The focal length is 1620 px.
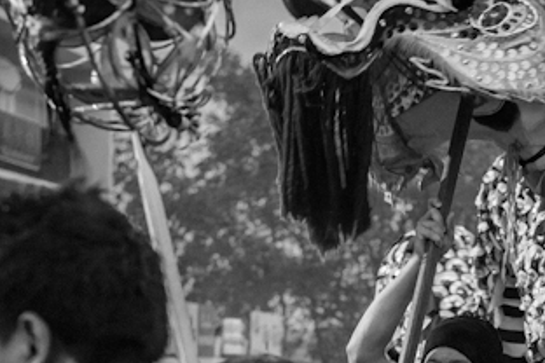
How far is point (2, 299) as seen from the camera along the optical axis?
220cm

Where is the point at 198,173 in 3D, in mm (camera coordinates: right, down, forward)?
(-1626, -172, 35628)

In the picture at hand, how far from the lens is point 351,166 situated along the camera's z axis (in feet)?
14.5

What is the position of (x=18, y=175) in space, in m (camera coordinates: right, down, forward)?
(-4.48, -0.11, 28.81)

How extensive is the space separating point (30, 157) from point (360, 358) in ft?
82.1

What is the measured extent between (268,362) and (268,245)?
818 inches

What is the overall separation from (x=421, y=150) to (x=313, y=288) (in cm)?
3324

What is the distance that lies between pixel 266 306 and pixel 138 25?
35.2 meters

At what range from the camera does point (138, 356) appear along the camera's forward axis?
2245 mm

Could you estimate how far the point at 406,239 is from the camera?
18.0 ft

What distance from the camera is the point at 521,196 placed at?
577 cm

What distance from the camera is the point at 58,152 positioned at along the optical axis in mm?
3811

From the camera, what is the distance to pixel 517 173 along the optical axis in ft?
16.4

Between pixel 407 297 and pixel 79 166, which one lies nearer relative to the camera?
pixel 79 166

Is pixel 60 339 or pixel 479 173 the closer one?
pixel 60 339

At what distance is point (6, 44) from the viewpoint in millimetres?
29427

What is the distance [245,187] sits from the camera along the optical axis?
3530cm

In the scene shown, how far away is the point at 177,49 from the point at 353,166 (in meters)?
1.79

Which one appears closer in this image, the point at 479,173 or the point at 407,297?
the point at 407,297

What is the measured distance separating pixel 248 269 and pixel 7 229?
34225 millimetres

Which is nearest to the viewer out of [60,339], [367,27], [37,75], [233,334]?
[60,339]

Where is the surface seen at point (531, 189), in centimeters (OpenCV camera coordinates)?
(82, 2, 508)

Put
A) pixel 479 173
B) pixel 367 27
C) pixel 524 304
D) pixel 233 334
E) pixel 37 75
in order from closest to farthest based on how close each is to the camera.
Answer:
pixel 37 75 → pixel 367 27 → pixel 524 304 → pixel 233 334 → pixel 479 173
